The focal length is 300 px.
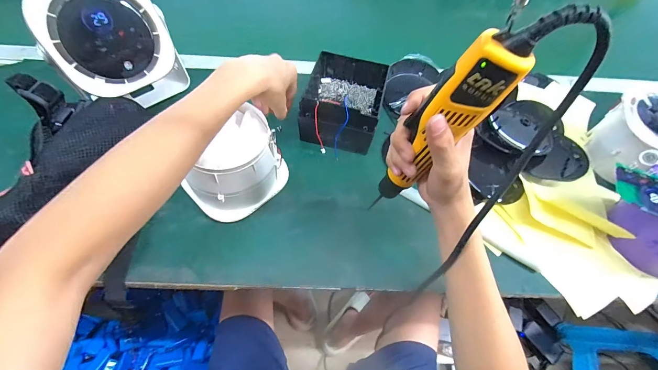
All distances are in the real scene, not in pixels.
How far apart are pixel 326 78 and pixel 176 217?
0.334 meters

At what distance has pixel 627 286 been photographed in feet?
1.298

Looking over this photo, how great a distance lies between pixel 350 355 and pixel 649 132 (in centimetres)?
92.3

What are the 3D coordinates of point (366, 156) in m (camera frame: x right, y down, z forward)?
(0.061, -0.045, 0.475)

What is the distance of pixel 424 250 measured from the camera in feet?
1.338

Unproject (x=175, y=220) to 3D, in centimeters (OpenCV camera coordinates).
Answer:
(-21.1, 4.9, 41.0)

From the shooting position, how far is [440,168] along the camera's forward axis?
0.255 metres

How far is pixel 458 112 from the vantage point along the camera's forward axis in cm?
22.9

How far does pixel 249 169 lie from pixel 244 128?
0.068m

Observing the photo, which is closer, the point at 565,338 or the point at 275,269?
the point at 275,269

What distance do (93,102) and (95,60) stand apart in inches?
2.23

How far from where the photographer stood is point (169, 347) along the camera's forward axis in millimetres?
823

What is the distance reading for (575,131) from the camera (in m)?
0.559

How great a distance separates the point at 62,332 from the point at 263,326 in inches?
16.22

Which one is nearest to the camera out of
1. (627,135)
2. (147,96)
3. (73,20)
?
(73,20)

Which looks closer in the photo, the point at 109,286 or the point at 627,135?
the point at 109,286

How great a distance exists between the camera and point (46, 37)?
1.201 feet

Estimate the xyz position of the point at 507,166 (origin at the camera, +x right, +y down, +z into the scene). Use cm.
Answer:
(27.8, -2.8, 46.4)

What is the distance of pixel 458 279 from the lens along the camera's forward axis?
0.306 m

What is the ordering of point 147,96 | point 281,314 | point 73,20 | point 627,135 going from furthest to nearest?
point 281,314 → point 147,96 → point 627,135 → point 73,20

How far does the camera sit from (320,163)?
47.3cm

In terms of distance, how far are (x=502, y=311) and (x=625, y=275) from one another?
24.7cm

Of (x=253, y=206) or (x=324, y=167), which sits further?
(x=324, y=167)
